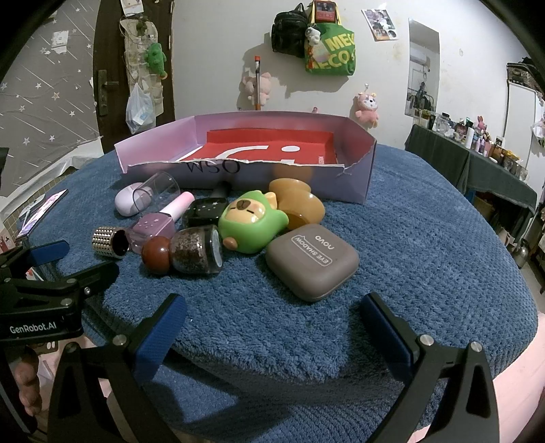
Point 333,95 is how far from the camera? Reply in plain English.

Point 333,95 has a depth from the camera of 115 cm.

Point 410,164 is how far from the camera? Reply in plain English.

Point 410,164 has a depth from the camera of 35 cm.

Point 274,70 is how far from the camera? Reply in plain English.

Point 274,70 has a depth from the camera of 108 cm.

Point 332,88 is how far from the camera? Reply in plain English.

Point 332,88 has a depth from the camera of 112 cm.

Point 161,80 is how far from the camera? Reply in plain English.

Point 161,80 has a depth from the camera of 100 cm.

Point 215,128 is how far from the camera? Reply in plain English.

Point 215,128 has a depth from the camera of 38 cm.

